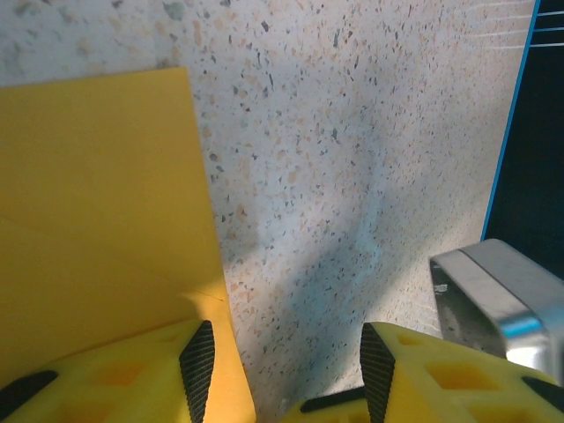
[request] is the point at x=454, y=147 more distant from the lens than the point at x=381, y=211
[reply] Yes
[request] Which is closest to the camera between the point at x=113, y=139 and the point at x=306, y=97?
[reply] The point at x=113, y=139
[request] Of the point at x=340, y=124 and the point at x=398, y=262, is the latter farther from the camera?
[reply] Yes
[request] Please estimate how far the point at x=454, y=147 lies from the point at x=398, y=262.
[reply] 10.6cm
